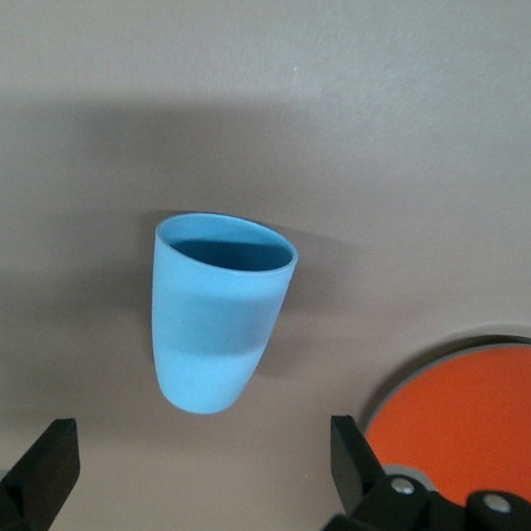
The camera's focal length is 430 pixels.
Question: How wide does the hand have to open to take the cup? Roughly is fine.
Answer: 70 mm.

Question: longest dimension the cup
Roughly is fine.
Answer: 121 mm.

